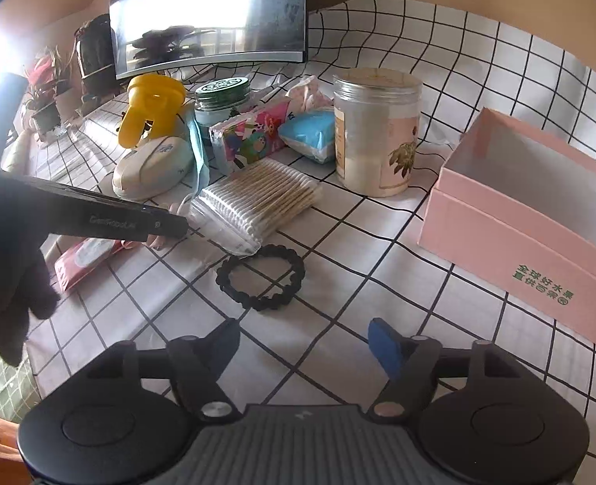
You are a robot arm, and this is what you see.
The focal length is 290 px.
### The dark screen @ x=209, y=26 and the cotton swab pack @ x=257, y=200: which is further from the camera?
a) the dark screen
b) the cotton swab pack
a)

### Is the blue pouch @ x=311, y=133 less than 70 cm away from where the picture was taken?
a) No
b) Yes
b)

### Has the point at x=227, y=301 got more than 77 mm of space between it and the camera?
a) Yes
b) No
a)

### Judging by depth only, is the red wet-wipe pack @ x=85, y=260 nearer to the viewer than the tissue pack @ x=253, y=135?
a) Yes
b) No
a)

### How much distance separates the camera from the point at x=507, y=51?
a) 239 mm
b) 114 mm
a)

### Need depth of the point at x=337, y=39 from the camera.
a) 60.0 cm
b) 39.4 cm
b)

